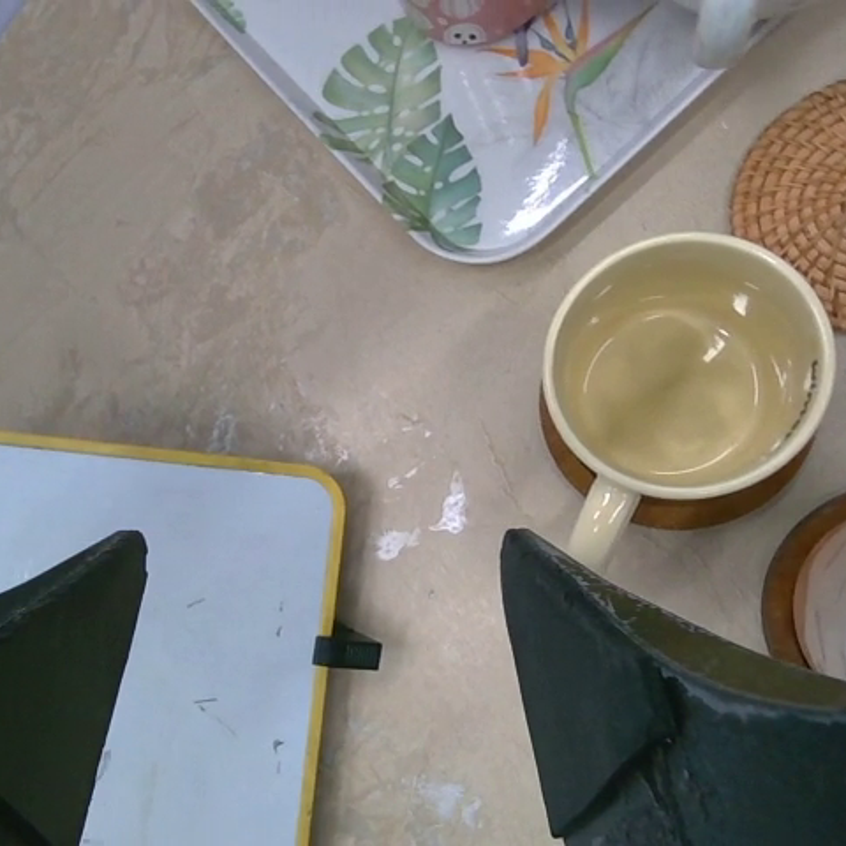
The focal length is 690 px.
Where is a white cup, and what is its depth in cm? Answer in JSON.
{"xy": [690, 365], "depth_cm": 28.1}
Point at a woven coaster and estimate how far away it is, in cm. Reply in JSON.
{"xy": [827, 180], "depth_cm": 27.7}
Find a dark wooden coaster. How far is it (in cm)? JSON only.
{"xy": [681, 515], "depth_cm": 28.3}
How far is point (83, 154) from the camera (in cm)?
43.5
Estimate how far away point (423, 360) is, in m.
0.341
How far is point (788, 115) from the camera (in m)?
0.285
